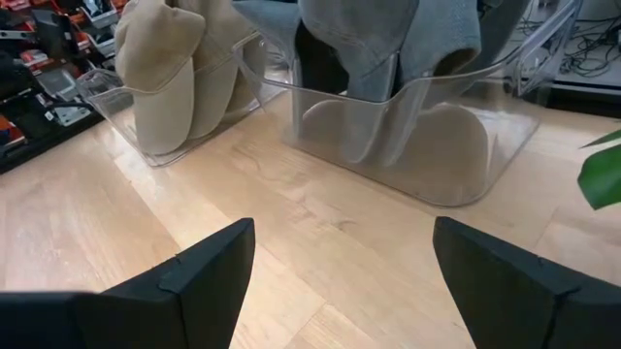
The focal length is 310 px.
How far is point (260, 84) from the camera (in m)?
0.29
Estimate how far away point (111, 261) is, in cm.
28.2
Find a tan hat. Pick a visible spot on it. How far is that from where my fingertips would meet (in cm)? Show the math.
Where the fingertips would meet: at (342, 229), depth ~ 10.9 cm
Tan hat: at (160, 30), depth ~ 31.8 cm
Ahead = object depth - fingertip depth = 31.8 - 10.9 = 20.9 cm
Right of the fingertips ~ -16.6 cm
Down from the fingertips ~ -16.8 cm
Distance = sqrt(ahead**2 + right**2 + down**2) = sqrt(20.9**2 + (-16.6)**2 + (-16.8)**2) = 31.5 cm
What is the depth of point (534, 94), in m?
0.23
